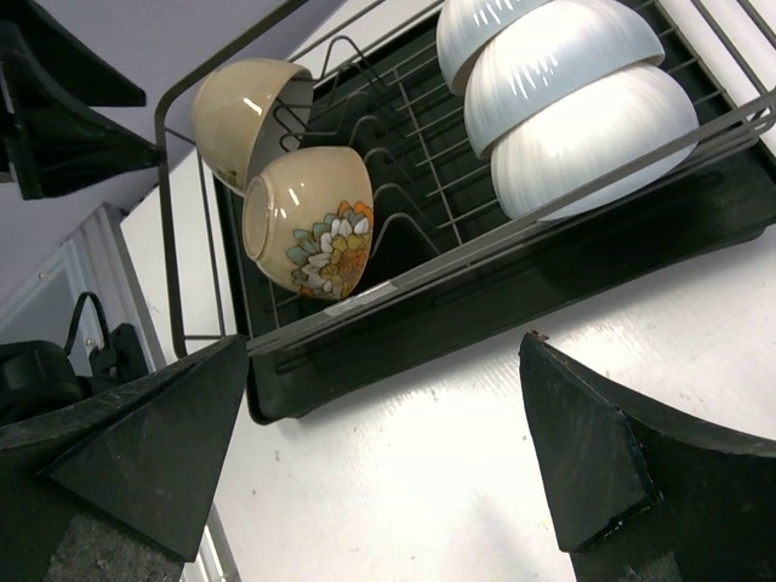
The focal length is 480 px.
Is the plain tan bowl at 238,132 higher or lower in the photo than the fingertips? Higher.
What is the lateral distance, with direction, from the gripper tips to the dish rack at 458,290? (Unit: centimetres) 5.0 to the right
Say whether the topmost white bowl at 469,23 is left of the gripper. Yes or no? No.
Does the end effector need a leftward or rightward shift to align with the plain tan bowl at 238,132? left
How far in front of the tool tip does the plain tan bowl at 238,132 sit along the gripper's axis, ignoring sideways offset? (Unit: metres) 0.222
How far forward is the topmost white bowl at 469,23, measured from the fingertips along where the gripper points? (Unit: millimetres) 220
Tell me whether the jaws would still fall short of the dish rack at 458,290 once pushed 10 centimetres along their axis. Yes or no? Yes.
